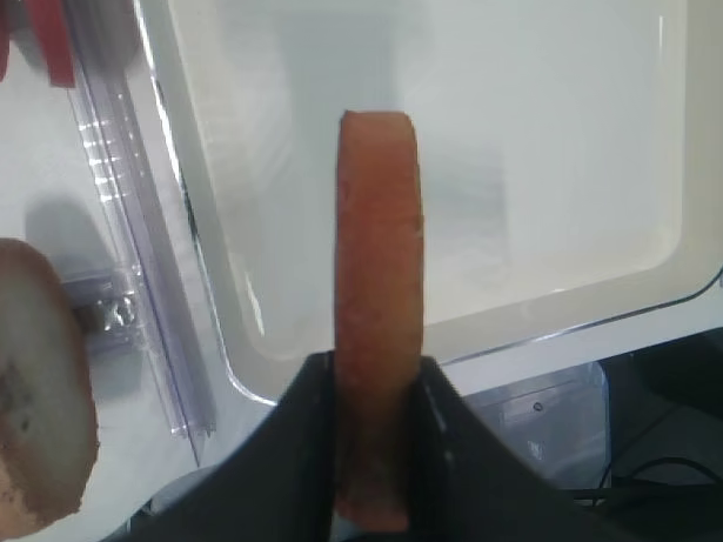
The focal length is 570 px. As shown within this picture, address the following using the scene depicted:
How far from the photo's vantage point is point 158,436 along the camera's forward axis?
272mm

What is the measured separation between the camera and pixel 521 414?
595mm

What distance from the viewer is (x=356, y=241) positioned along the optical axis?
9.7 cm

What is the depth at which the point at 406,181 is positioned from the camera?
0.10m

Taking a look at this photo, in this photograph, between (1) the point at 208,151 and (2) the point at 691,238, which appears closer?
(1) the point at 208,151

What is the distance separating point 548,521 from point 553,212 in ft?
0.78

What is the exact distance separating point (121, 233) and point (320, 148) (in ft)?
0.29

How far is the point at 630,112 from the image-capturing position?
10.91 inches

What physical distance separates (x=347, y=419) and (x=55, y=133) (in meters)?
0.18

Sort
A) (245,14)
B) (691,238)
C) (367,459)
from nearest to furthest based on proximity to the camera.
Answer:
(367,459), (245,14), (691,238)

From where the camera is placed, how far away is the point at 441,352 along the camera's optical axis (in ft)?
0.90

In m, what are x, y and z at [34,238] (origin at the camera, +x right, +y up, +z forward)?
(-0.130, 0.013, 0.233)

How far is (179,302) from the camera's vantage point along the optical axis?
0.25 metres

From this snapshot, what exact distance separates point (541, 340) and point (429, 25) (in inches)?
6.08

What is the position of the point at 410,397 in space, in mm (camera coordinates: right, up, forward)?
(9, -22, 101)

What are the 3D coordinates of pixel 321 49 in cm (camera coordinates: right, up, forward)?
(-1.6, 9.1, 23.4)

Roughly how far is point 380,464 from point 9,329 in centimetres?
13.5

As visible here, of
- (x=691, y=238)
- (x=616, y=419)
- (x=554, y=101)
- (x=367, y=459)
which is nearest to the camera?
(x=367, y=459)

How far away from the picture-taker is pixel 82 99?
220mm

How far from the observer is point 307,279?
0.869 feet

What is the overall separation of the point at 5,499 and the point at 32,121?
0.14 m

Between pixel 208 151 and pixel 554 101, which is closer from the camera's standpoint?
pixel 208 151
